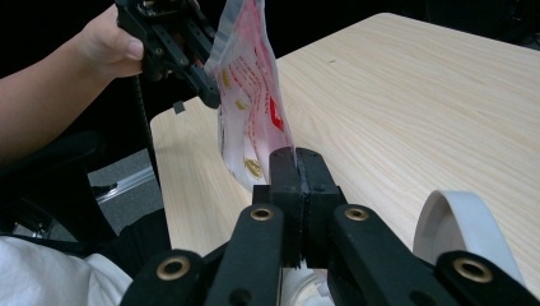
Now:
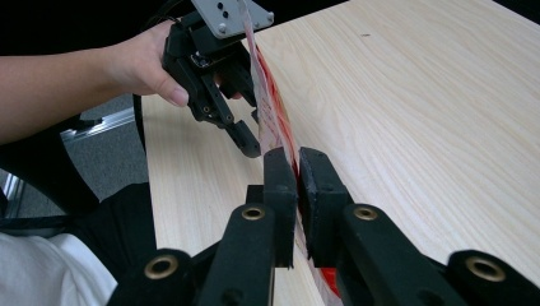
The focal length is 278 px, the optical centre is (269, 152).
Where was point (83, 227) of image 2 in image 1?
[106, 247]
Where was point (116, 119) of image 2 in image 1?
[131, 181]
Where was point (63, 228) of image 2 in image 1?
[88, 251]
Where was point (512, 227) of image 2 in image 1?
[466, 173]
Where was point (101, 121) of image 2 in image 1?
[116, 185]
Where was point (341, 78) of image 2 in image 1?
[315, 93]
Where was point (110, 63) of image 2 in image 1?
moved
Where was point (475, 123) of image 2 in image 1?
[427, 105]
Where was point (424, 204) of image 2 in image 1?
[393, 169]
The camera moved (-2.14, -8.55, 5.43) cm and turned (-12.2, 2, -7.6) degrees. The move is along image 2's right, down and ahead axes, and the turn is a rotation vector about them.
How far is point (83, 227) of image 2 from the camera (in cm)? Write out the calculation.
Match in image 1: (106, 247)
Lens distortion: small
With the camera's turn undone = (106, 247) rotated by (12.2, -2, 7.6) degrees = (92, 164)
Parallax in y = 164 − 227 = -63 px
Pixels from centre = 164 − 152 = 12 px
Depth = (focal length × move down − pixels from centre × move ahead) ÷ parallax = (278 × (-8.55) − 12 × 5.43) ÷ (-63) = (-2376.9 − 65.16) ÷ (-63) = -2442.06 ÷ (-63) = 38.8 cm
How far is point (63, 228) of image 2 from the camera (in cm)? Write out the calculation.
Match in image 1: (88, 251)
Lens distortion: small
With the camera's turn undone = (88, 251) rotated by (12.2, -2, 7.6) degrees = (74, 165)
Parallax in y = 165 − 228 = -63 px
Pixels from centre = 165 − 152 = 13 px
Depth = (focal length × move down − pixels from centre × move ahead) ÷ parallax = (278 × (-8.55) − 13 × 5.43) ÷ (-63) = (-2376.9 − 70.59) ÷ (-63) = -2447.49 ÷ (-63) = 38.8 cm
